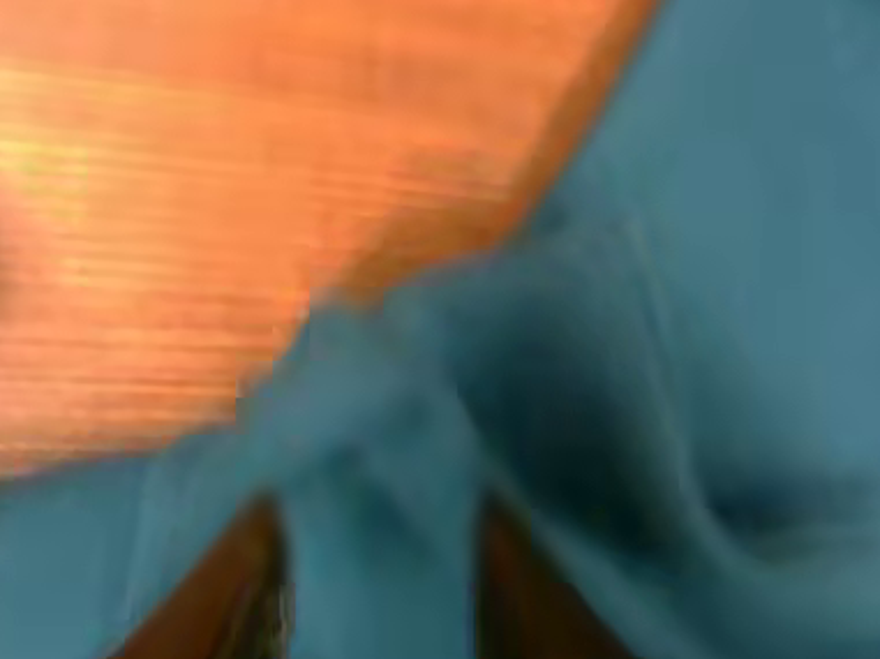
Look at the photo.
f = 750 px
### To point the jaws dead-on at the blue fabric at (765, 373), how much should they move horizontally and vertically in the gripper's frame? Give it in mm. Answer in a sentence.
Aligning the claw with the blue fabric at (765, 373) in the gripper's frame takes 92 millimetres right and 31 millimetres down.

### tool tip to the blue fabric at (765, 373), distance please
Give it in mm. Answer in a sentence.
Measured from the fingertips, the blue fabric is 125 millimetres away.

